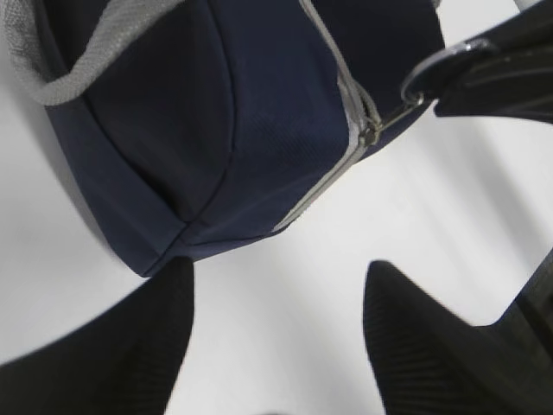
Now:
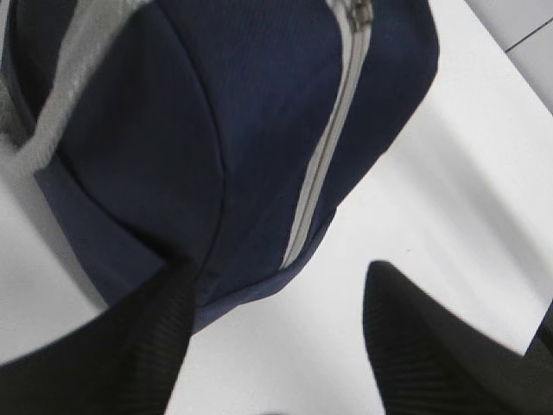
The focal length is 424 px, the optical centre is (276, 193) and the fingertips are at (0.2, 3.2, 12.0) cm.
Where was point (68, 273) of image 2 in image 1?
[70, 200]
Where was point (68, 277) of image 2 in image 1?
[69, 203]
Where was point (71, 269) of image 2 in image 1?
[73, 195]
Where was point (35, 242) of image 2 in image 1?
[42, 167]
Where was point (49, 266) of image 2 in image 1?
[53, 191]
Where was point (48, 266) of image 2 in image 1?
[52, 191]
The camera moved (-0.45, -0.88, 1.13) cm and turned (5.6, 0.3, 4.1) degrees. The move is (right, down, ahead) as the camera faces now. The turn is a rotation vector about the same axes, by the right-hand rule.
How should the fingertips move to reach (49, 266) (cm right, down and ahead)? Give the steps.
Same point in image 1: (53, 191)
Lens distortion: small
Without the rotation = (53, 191) rotated by (-5.6, -0.3, -4.1) degrees = (51, 249)
Shift in y = 249 - 266 = -17 px
Pixels from centre = 249 - 193 = 56 px
Depth = (focal length * move down - pixels from centre * move ahead) / shift = (424 * (-0.88) - 56 * 1.13) / (-17) = (-373.12 - 63.28) / (-17) = -436.4 / (-17) = 25.7 cm
Right of the camera: about -13.6 cm
Down from the camera: about 4.4 cm
Offset = (right, down, depth) - fingertips = (-13.6, 4.4, 25.7) - (0.2, 3.2, 12.0) = (-13.8, 1.2, 13.7) cm
Would closing now pinch that exact spot? no
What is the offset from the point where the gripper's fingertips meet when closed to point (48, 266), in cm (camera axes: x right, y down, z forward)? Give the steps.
Same point in image 1: (52, 191)
Lens distortion: small
Without the rotation = (52, 191) rotated by (-5.6, -0.3, -4.1) degrees = (50, 249)
Shift in y = 249 - 266 = -17 px
Pixels from centre = 249 - 193 = 56 px
Depth = (focal length * move down - pixels from centre * move ahead) / shift = (424 * (-0.88) - 56 * 1.13) / (-17) = (-373.12 - 63.28) / (-17) = -436.4 / (-17) = 25.7 cm
Right of the camera: about -13.7 cm
Down from the camera: about 4.4 cm
Offset = (right, down, depth) - fingertips = (-13.7, 4.4, 25.7) - (0.2, 3.2, 12.0) = (-13.9, 1.2, 13.7) cm
Would closing now pinch that exact spot? no
